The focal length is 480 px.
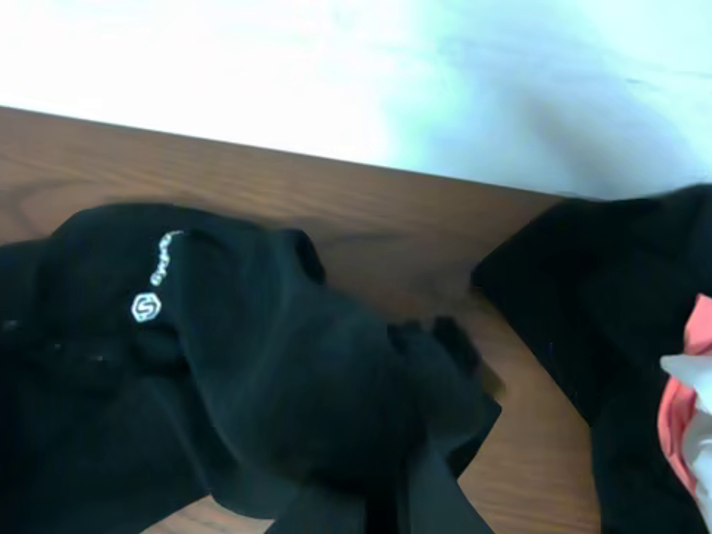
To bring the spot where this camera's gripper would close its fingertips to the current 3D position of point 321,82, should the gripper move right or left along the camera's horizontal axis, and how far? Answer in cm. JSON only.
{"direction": "left", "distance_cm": 3.1}

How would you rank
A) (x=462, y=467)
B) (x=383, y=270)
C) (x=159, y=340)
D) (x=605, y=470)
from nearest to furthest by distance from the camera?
(x=605, y=470)
(x=462, y=467)
(x=159, y=340)
(x=383, y=270)

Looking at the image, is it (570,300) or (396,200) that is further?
(396,200)

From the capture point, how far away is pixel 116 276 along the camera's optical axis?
0.403 m

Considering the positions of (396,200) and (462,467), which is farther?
(396,200)

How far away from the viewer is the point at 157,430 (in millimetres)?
368

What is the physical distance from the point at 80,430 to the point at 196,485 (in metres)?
0.100

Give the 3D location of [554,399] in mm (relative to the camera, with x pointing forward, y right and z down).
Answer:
(365, 154, 103)

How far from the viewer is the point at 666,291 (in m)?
0.310

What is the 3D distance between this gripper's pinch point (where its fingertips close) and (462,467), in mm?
290

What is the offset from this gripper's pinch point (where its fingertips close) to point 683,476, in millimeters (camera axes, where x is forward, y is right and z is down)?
(188, 196, 95)

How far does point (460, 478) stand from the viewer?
0.351 meters

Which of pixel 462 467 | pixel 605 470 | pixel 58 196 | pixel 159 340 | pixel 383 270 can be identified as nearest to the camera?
pixel 605 470

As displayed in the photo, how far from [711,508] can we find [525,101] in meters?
0.277

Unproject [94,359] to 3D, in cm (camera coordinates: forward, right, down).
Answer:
(38.9, -20.5, 7.3)

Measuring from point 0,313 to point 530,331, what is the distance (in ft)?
1.416

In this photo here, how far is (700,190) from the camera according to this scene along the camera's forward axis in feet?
1.187

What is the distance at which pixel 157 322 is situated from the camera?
385mm

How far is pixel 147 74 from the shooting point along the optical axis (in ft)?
1.328

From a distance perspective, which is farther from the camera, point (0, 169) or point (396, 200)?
point (0, 169)

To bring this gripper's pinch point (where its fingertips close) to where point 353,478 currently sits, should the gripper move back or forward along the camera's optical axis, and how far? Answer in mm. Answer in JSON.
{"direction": "back", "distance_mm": 30}

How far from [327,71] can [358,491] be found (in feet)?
1.116

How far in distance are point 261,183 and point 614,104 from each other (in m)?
0.304

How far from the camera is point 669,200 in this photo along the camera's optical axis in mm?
371

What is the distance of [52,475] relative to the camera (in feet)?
1.188

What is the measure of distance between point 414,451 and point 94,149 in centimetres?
51.9

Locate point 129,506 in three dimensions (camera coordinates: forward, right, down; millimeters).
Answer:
(352, -161, 171)
